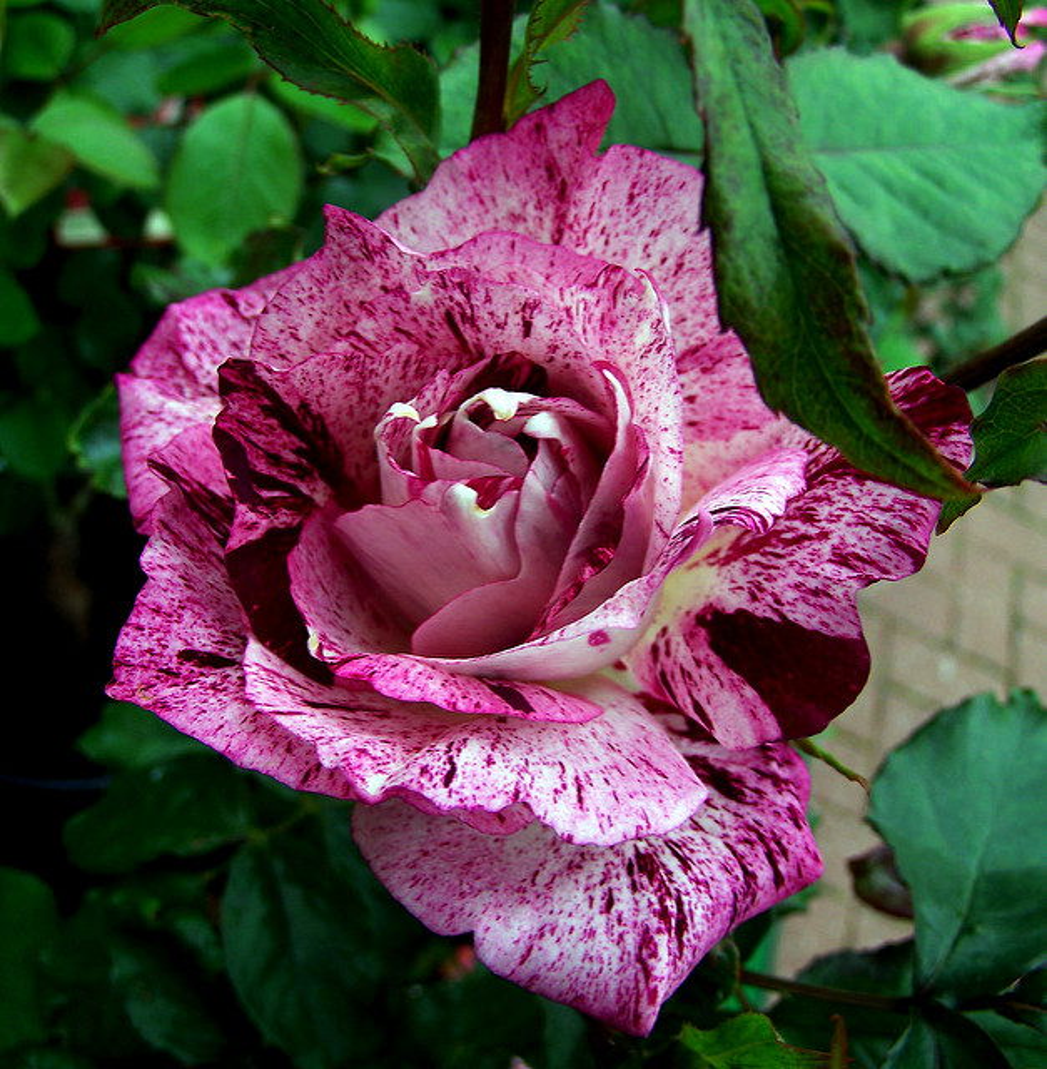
From where the picture was taken, the outer petal located at [608, 892] is about 0.171 m away.
distance from the outer petal located at [608, 892] to the pink and white striped rose located at [511, 558] is roughly 0.039 m
In camera coordinates, the pink and white striped rose located at [511, 558] has a depth of 0.181 m.
